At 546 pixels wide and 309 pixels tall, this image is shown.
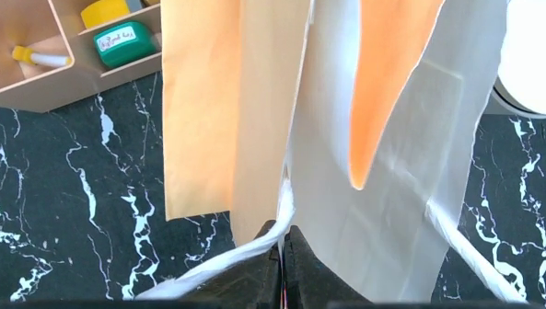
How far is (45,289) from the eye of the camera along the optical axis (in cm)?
38.4

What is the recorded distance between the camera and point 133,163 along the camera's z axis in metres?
0.382

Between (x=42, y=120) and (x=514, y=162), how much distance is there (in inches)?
17.88

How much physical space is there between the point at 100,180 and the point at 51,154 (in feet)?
0.171

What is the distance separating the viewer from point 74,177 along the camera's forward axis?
0.383 meters

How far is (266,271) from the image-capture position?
9.6cm

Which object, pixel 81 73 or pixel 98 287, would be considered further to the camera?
pixel 98 287

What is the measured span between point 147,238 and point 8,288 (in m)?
0.145

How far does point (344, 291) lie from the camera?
3.26 inches

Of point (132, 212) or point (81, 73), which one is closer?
point (81, 73)

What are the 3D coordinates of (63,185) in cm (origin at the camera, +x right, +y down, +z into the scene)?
(-19.8, 3.0, 38.3)

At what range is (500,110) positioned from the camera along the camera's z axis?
291 millimetres

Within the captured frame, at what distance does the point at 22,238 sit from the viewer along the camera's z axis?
384 mm

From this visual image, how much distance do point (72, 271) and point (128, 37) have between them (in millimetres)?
230

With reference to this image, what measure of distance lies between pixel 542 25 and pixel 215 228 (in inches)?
11.98

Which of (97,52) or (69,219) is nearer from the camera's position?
(97,52)

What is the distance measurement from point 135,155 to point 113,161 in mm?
22

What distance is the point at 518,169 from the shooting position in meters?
0.380

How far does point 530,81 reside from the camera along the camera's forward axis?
25.3 cm

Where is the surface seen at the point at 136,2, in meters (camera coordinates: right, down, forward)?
(-0.107, -0.120, 0.326)

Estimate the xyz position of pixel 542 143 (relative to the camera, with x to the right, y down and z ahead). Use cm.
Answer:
(26.5, -1.1, 38.0)
